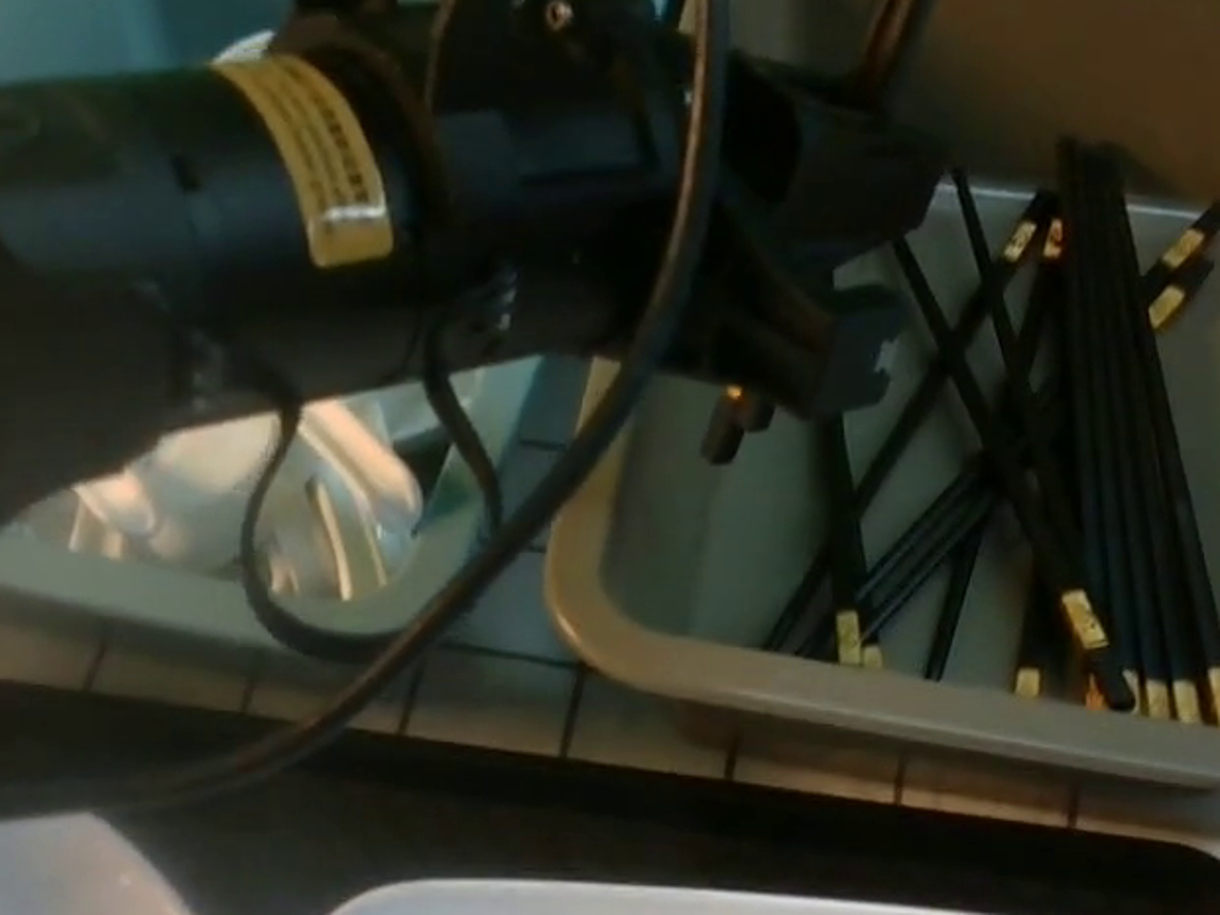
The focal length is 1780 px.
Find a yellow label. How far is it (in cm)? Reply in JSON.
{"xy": [298, 103], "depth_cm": 28.6}
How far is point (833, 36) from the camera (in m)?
0.598
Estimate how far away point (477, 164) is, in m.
0.294
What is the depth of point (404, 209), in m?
0.292
